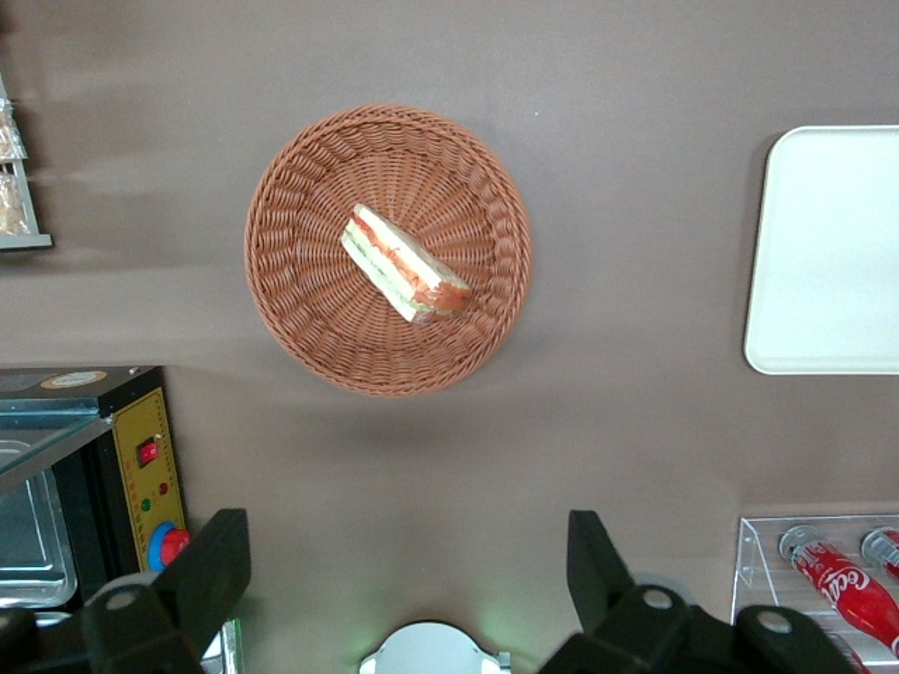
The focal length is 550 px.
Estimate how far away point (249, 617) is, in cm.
72.1
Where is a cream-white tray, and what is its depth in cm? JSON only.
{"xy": [830, 253], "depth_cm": 58.5}
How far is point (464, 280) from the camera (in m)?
0.592
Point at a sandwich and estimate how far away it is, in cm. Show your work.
Position in the image: (405, 264)
Opposite edges: (380, 290), (419, 246)
Span in the image = √((419 − 380)² + (290 − 246)²) = 59 px
Physical span ≈ 5.6 cm
Depth = focal length × physical span ÷ span in the image = 550 × 5.6 ÷ 59 = 52.2 cm
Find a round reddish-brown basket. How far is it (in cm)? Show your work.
Position in the image: (294, 282)
Opposite edges: (285, 147), (490, 352)
Span in the image = √((490 − 285)² + (352 − 147)²) = 290 px
Physical span ≈ 29.0 cm
Depth = focal length × physical span ÷ span in the image = 550 × 29.0 ÷ 290 = 55.0 cm
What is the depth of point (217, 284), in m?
0.615
